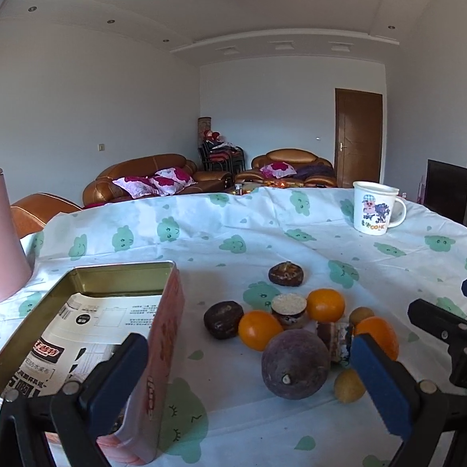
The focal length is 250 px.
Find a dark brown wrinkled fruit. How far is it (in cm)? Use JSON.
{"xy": [223, 319], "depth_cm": 21.3}
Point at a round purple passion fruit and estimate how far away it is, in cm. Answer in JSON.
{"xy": [295, 363], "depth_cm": 14.1}
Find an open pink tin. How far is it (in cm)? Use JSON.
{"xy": [165, 332], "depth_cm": 19.0}
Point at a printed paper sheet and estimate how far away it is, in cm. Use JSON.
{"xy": [96, 328], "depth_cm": 22.2}
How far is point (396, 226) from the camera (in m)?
0.460
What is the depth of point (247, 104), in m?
3.837
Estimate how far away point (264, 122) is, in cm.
391.8
